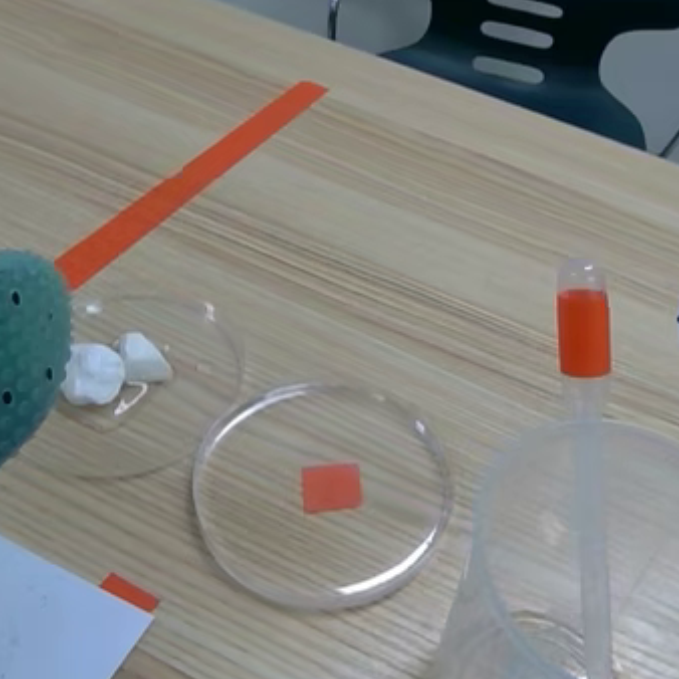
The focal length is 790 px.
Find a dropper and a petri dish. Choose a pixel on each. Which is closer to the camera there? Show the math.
Dropper: pixel (585, 467), depth ≈ 20.7 cm
Petri dish: pixel (324, 489), depth ≈ 28.5 cm
Comparison: 20.7 < 28.5
Closer: dropper
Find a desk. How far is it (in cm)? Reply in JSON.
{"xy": [402, 195], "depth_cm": 43.1}
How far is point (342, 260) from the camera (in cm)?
38.3
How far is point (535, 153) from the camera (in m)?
0.491
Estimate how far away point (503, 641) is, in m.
0.166
